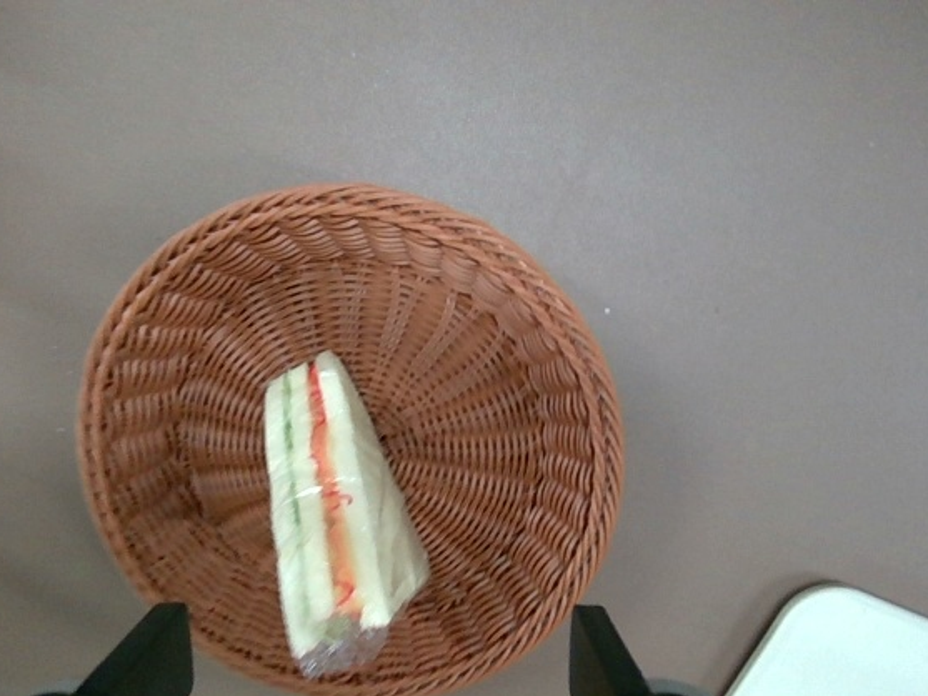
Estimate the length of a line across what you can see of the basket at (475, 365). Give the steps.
Real span: about 28.9 cm
Edge pixels: (159, 250), (545, 636)
Span in the image = sqrt((545 - 159)^2 + (636 - 250)^2) = 546 px
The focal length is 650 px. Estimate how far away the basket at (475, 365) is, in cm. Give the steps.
Depth = focal length * real span / span in the image = 650 * 28.9 / 546 = 34.4 cm
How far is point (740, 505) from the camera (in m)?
0.396
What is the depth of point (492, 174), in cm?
35.1
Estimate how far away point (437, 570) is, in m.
0.404
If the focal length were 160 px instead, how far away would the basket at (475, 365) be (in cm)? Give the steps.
Depth = focal length * real span / span in the image = 160 * 28.9 / 546 = 8.5 cm
